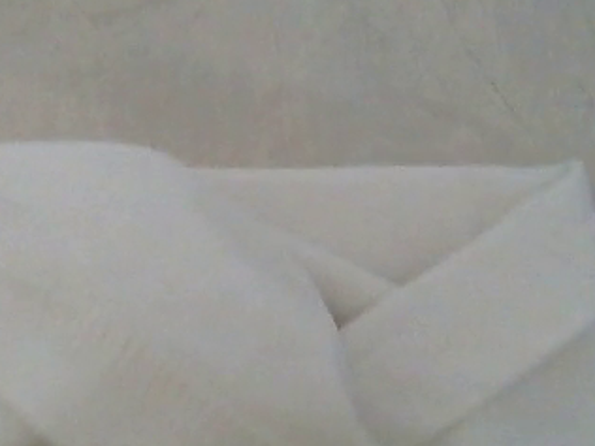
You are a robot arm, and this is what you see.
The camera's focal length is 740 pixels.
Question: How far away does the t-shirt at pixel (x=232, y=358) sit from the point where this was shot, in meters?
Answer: 0.111 m

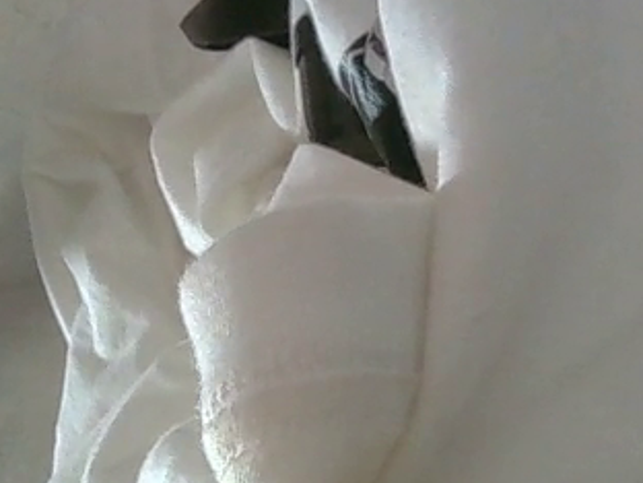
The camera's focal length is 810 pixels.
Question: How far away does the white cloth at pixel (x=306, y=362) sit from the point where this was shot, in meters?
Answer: 0.091 m

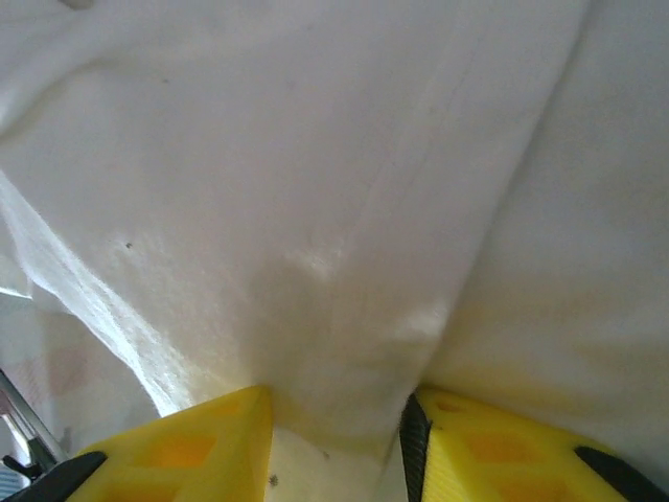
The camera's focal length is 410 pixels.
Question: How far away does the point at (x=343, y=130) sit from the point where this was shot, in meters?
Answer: 0.101 m

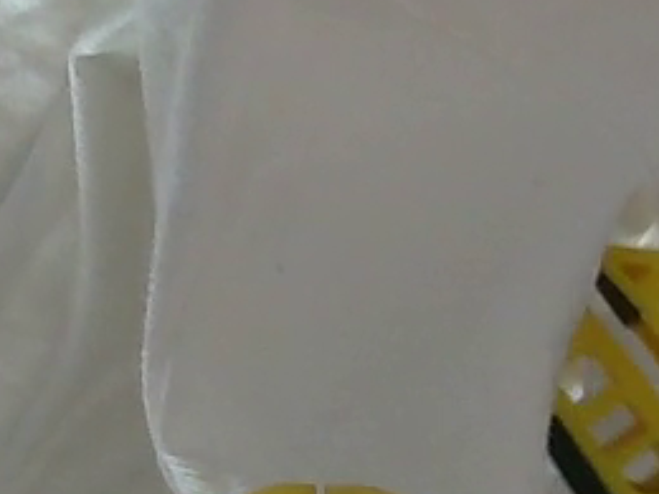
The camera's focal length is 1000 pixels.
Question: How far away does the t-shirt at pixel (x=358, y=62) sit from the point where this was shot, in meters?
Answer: 0.235 m

